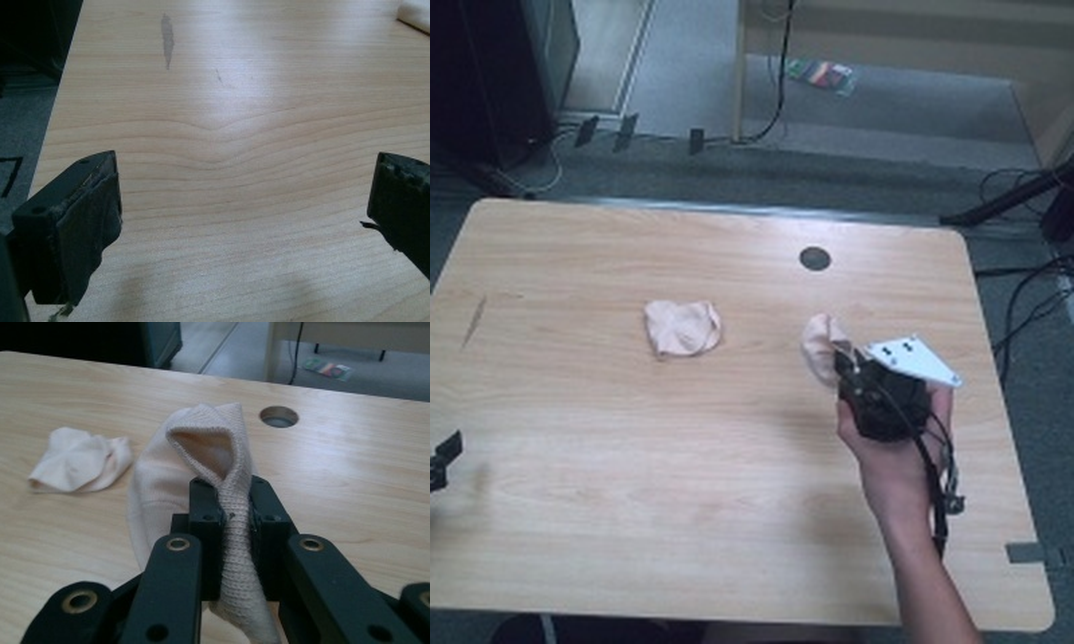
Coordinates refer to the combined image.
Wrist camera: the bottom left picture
What's the depth to the spot at column 261, row 466? (in millimeters) Leave out the unit.
314
What depth would a depth sensor at the camera report for the beige sock at column 215, row 463? (in millimeters) Leave out the unit.
104
If I'm looking through this camera, how far away is the spot at column 403, row 481? (in millimeters) Leave out the unit.
298
Please tell me the depth of the spot at column 385, row 568 as seen from the camera. (in millimeters) Leave out the unit.
233
Distance of the spot at column 111, row 420 from the lens? (in millimeters) Leave out the unit.
376
Distance from the beige sock at column 215, row 463 to the spot at column 73, row 544? (in millimeters) Leave out the unit.
199
How much depth separates the spot at column 25, row 419 from the spot at column 126, row 384? (in millimeters) Leave out the unit.
60
